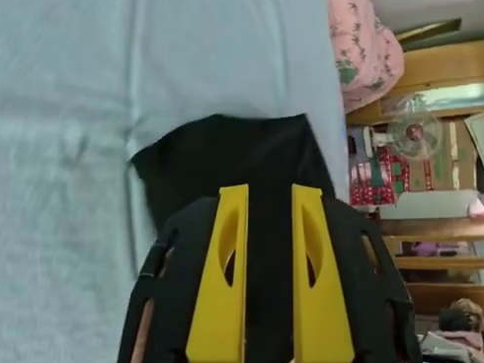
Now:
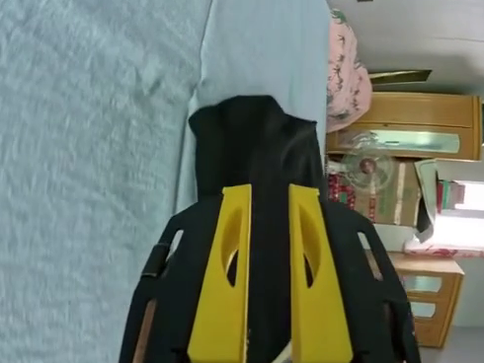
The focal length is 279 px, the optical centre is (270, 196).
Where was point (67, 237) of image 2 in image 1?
[32, 290]
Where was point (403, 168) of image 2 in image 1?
[453, 127]
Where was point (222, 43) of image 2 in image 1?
[156, 72]
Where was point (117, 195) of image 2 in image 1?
[68, 249]
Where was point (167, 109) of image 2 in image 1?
[102, 162]
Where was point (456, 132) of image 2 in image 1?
out of view
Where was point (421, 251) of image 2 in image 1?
out of view
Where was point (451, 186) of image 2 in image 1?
out of view
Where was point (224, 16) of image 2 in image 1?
[154, 43]
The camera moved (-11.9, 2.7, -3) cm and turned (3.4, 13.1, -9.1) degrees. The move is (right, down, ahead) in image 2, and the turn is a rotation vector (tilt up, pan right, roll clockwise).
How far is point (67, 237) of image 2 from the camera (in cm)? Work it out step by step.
Match in image 1: (32, 290)
Lens distortion: too large to triangulate
Estimated depth ~ 15.6 cm
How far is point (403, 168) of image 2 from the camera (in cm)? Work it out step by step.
Match in image 1: (453, 127)
Lens distortion: too large to triangulate
Estimated depth ~ 261.8 cm
